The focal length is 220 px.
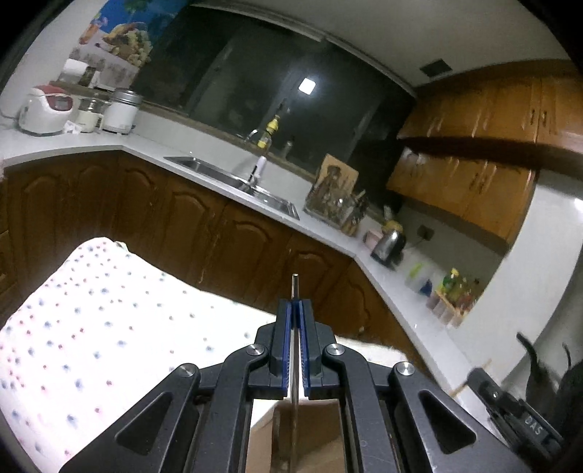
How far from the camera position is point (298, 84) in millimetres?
1435

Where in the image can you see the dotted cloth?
(91, 327)

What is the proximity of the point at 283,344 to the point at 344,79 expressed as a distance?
6.360ft

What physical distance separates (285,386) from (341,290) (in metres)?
1.025

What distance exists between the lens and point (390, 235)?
51.74 inches

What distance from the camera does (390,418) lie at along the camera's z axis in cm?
5.2

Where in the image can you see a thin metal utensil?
(295, 291)

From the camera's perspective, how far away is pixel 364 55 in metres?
1.258

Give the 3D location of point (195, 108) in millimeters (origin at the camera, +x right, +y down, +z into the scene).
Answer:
(-726, -1080, 1472)

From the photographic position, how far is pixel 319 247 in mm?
1001

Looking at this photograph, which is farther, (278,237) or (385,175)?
(385,175)

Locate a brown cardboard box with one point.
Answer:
(306,433)

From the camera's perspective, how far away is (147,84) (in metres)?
1.342

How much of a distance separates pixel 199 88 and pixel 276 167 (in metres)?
0.955

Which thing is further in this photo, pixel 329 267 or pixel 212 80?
pixel 212 80

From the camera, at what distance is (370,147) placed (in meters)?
1.556

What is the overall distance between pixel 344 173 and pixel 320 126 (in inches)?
16.84

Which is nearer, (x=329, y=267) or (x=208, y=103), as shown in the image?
(x=329, y=267)

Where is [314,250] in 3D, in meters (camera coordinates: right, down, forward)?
(0.118, 0.022, 1.004)

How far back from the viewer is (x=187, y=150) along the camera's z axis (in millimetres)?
1437
